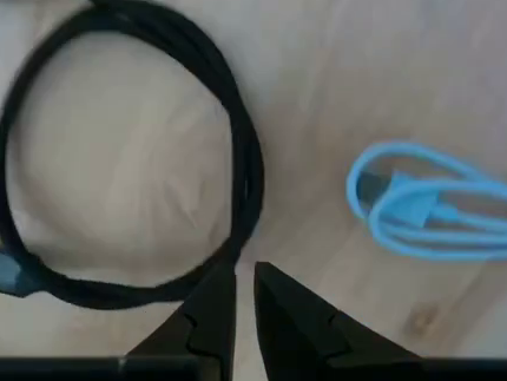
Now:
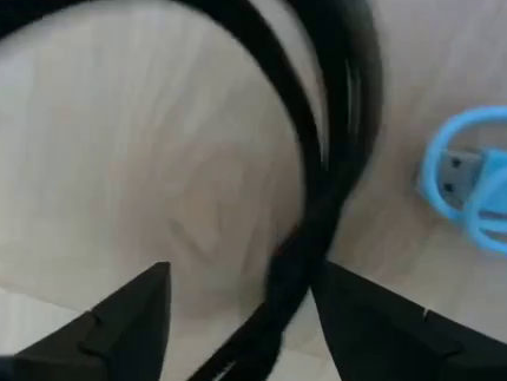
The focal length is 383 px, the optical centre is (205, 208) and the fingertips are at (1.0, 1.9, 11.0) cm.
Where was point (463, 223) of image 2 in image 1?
[369, 225]
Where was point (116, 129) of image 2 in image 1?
[131, 119]
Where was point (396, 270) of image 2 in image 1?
[324, 255]
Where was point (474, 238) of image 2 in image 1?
[376, 237]
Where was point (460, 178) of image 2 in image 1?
[374, 191]
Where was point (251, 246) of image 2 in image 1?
[219, 215]
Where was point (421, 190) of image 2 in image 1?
[345, 196]
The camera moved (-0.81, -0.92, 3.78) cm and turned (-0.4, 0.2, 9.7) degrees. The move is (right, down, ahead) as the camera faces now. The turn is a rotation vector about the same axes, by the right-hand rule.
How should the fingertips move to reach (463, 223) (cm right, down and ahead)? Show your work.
Same point in image 1: (369, 225)
Lens distortion: small
With the camera's turn undone = (369, 225) rotated by (0.4, -0.2, -9.7) degrees = (368, 195)
Shift in x = 368 - 463 = -95 px
Pixels from centre = 368 - 205 = 163 px
Depth = (focal length * move right - pixels from centre * move ahead) / shift = (383 * (-0.81) - 163 * 3.78) / (-95) = (-310.23 - 616.14) / (-95) = -926.37 / (-95) = 9.8 cm
Right of the camera = (x - centre x) * depth / focal length = (463 - 205) * 9.8 / 383 = 6.6 cm
Down from the camera = (y - centre y) * depth / focal length = (223 - 208) * 9.8 / 383 = 0.4 cm
From the fingertips = (right, down, depth) - fingertips = (6.6, 0.4, 9.8) - (1.0, 1.9, 11.0) = (5.6, -1.5, -1.2) cm
Is that point where the fingertips would close? no
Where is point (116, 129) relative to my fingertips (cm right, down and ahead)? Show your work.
Same point in image 1: (131, 119)
Lens distortion: small
With the camera's turn undone = (131, 119) rotated by (0.4, -0.2, -9.7) degrees = (115, 130)
Shift in x = 115 - 116 = -1 px, too small to triangulate
Estimated depth: about 10.8 cm
Right of the camera = (x - centre x) * depth / focal length = (116 - 205) * 10.8 / 383 = -2.5 cm
Down from the camera = (y - centre y) * depth / focal length = (129 - 208) * 10.8 / 383 = -2.2 cm
From the fingertips = (right, down, depth) - fingertips = (-2.5, -2.2, 10.8) - (1.0, 1.9, 11.0) = (-3.5, -4.1, -0.2) cm
Is that point where the fingertips would close? no
